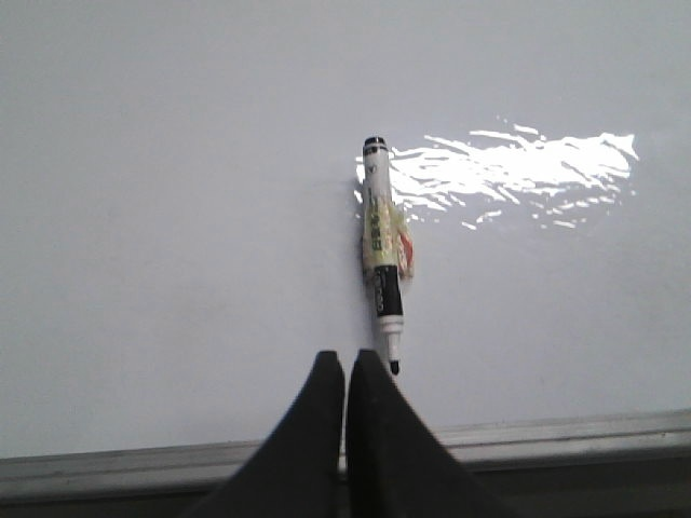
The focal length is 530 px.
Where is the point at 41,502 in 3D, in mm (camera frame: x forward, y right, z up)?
(265, -150, -131)

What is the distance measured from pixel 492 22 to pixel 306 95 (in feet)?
0.49

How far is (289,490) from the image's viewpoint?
0.218ft

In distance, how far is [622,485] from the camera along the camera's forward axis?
0.28 m

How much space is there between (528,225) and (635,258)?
6.5cm

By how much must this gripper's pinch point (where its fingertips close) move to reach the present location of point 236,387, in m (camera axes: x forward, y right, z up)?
(0.174, -0.059, -0.049)

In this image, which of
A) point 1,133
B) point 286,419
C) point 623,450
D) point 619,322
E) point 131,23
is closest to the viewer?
point 286,419

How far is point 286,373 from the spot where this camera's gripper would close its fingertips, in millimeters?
185

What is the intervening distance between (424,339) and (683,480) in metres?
0.15

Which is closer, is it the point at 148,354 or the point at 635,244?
the point at 148,354

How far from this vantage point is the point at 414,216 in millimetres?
332

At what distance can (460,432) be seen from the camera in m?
0.28

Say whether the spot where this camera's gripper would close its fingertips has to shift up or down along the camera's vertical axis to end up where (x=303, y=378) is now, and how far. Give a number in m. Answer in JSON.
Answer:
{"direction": "down", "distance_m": 0.044}

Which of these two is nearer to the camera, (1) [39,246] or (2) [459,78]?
(1) [39,246]

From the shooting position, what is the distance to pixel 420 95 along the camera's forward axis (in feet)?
1.20

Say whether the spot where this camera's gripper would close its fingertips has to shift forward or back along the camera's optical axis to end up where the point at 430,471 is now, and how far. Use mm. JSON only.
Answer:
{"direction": "back", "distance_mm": 44}

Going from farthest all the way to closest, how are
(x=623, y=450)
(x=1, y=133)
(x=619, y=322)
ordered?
(x=1, y=133), (x=619, y=322), (x=623, y=450)

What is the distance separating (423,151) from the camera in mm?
349

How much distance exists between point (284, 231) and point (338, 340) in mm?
75

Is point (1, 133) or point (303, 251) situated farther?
point (1, 133)

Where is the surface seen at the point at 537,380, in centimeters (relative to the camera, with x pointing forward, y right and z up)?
(29.4, 10.5, -7.8)

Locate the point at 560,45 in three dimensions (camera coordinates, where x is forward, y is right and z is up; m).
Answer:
(0.382, 0.153, 0.136)

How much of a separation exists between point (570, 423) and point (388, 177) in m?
0.17

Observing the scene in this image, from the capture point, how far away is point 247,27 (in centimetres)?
38.5

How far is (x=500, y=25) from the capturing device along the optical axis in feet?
1.27

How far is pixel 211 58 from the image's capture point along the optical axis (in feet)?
1.23

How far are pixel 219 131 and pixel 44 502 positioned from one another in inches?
9.03
